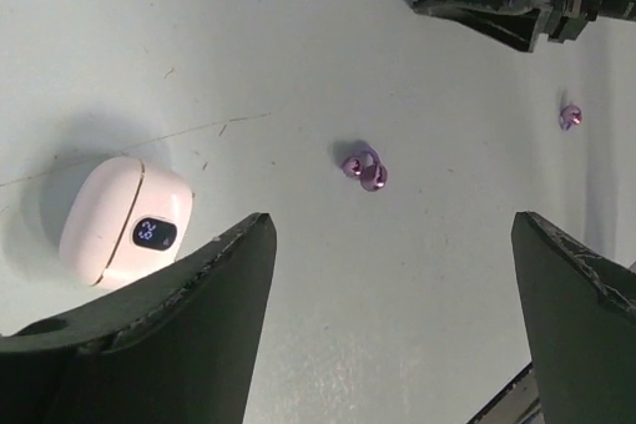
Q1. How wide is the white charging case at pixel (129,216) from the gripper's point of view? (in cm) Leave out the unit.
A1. 4.3

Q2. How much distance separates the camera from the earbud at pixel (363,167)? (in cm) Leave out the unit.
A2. 32.7

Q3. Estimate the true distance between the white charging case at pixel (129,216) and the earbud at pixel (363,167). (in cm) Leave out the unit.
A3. 14.5

